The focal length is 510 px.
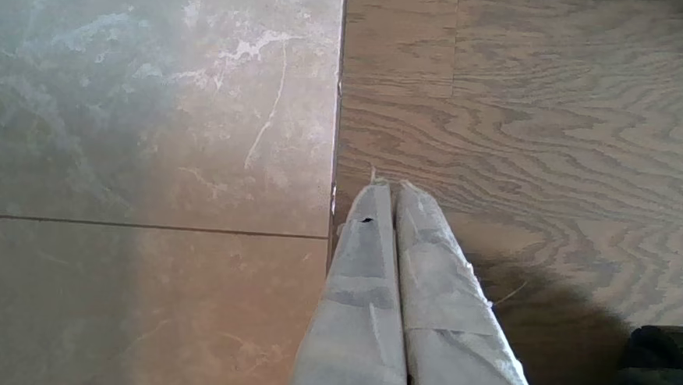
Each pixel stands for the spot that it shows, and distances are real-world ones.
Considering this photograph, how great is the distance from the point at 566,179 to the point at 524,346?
202 mm

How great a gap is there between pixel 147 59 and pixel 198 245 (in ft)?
0.736

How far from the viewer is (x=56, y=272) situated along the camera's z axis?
59.7 centimetres

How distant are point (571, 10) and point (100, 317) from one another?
0.656 m

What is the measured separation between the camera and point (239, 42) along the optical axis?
59.5 cm

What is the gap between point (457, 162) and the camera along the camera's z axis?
1.925 feet

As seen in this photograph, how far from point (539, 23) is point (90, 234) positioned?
576 millimetres

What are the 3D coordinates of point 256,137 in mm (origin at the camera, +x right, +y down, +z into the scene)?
(-98, -63, 592)

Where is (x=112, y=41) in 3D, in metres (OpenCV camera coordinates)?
(-0.267, -0.175, 0.598)

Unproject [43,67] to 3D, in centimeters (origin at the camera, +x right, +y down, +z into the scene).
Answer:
(-35.1, -14.6, 60.1)

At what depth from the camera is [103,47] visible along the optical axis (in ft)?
1.964

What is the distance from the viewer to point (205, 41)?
59.6cm

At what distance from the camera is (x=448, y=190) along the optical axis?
58.6 cm

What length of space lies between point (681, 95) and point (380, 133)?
0.347m

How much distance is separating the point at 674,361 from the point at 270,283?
42.4cm

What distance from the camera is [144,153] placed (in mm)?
594

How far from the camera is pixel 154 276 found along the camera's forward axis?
59.0cm

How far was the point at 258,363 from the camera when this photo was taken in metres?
0.584
